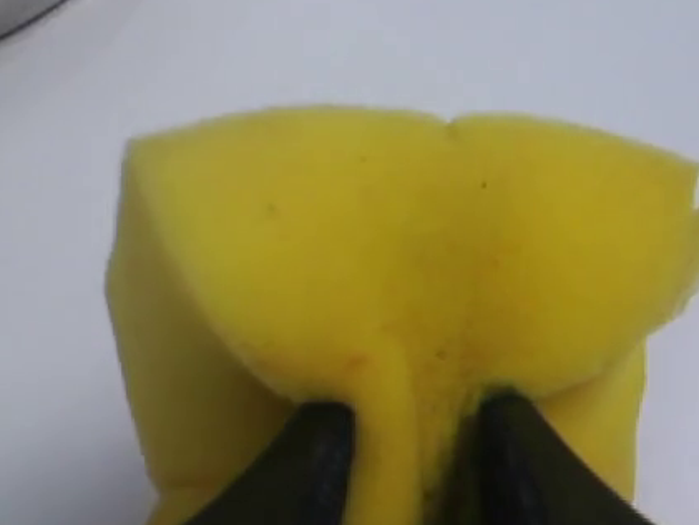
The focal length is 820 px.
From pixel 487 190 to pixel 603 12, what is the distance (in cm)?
23.8

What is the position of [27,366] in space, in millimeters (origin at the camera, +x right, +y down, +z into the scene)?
(-94, 30, 249)

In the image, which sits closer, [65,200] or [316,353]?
[316,353]

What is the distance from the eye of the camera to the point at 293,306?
0.113 meters

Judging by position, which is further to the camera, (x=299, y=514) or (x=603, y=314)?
(x=603, y=314)

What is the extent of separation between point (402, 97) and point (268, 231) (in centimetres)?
19.8

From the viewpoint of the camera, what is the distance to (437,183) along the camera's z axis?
0.124 m

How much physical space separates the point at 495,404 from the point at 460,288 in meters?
0.018

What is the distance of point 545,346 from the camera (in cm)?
11.4

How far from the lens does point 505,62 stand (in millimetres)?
314

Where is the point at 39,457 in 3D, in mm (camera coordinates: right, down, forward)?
(-85, 54, 234)

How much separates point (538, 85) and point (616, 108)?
3.0 cm

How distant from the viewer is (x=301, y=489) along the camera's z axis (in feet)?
0.283

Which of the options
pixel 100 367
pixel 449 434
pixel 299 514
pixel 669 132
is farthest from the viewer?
pixel 669 132

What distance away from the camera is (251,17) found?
0.330m

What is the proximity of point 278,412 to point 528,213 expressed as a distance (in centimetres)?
4.7

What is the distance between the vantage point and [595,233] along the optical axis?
122mm

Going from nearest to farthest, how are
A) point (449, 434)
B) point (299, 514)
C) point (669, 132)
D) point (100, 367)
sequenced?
point (299, 514) → point (449, 434) → point (100, 367) → point (669, 132)

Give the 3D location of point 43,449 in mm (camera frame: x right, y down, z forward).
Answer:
(-84, 52, 235)

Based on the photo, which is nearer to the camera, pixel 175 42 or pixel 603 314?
pixel 603 314

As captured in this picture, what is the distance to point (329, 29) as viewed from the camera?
0.325 metres

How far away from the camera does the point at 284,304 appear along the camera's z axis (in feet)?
0.370
